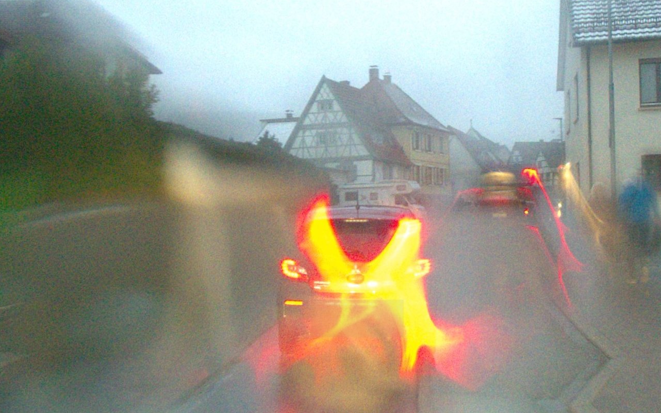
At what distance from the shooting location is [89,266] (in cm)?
1723

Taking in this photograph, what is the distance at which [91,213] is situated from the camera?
16776mm

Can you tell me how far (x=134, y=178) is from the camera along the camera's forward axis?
17910 millimetres

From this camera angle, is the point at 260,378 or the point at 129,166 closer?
the point at 260,378

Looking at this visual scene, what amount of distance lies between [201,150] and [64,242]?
19.8 feet

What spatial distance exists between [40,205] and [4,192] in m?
0.80

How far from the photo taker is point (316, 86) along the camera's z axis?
65698 millimetres

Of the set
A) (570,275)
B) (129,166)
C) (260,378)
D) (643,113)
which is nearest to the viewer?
(260,378)

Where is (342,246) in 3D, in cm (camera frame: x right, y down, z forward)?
(11, 36, 781)

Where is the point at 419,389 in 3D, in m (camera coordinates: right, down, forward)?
(0.79, 1.53, 7.32)

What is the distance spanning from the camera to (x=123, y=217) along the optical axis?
17.4 m

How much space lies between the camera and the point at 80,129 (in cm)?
1699

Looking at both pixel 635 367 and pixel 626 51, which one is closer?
pixel 635 367

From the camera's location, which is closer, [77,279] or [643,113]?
[77,279]

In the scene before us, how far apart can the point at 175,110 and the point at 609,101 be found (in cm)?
1317

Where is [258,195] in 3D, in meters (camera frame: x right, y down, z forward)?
(-2.33, -0.33, 26.92)

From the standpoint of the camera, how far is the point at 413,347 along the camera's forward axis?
764 centimetres

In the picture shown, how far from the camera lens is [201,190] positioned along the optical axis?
22.3 meters

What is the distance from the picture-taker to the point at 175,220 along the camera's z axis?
2010 centimetres

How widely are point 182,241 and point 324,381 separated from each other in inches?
528

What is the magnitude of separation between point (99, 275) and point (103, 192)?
1633 mm

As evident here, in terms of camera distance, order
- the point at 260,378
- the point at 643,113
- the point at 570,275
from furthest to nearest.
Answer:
the point at 643,113 > the point at 570,275 > the point at 260,378

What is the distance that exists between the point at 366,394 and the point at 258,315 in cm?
121
